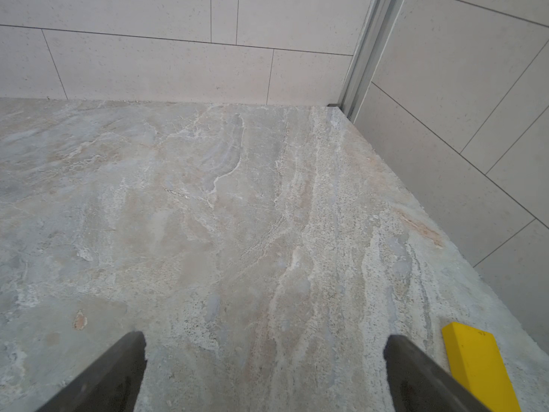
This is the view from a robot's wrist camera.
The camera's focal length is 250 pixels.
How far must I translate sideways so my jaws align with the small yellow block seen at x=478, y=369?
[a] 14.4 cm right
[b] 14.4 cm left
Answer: [a] 14.4 cm right
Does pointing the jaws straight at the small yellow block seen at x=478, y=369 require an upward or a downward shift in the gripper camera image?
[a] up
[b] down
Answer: [b] down
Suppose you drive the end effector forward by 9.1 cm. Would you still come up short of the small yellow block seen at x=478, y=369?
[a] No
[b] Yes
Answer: [a] No
